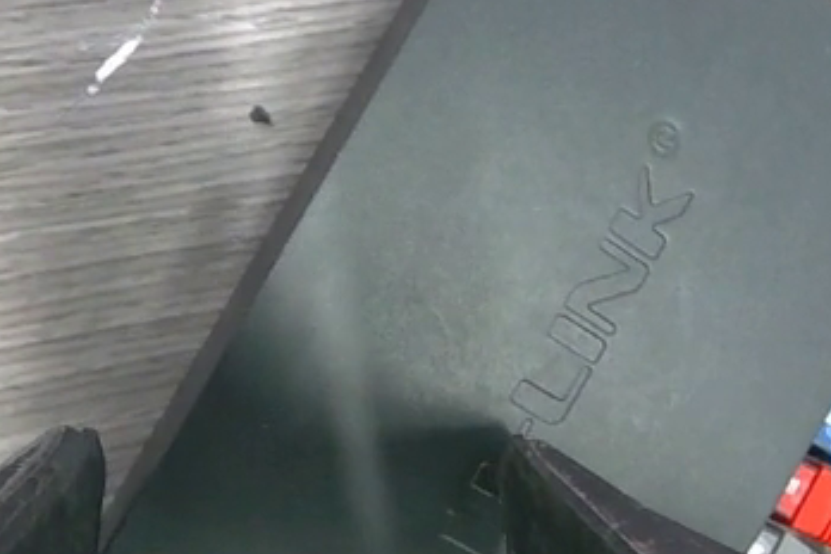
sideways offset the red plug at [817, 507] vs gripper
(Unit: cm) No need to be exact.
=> Right: 10 centimetres.
